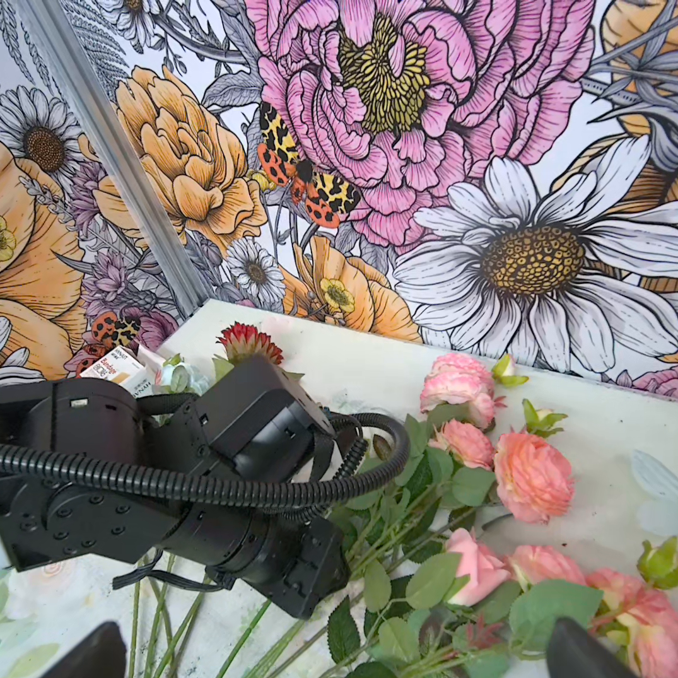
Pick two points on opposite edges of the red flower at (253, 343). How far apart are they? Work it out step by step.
Physical span ≈ 7.6 cm
Edges: (219, 343), (273, 343)
Apparent span = 273 - 219 = 54 px
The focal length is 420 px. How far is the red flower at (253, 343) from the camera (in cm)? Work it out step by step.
Distance from the camera = focal length × physical span / apparent span = 420 × 7.6 / 54 = 59.1 cm
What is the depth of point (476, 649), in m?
0.33
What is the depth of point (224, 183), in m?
0.62
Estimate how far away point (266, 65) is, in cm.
46.9
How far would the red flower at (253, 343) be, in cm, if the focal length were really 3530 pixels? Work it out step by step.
Distance from the camera = focal length × physical span / apparent span = 3530 × 7.6 / 54 = 496.8 cm
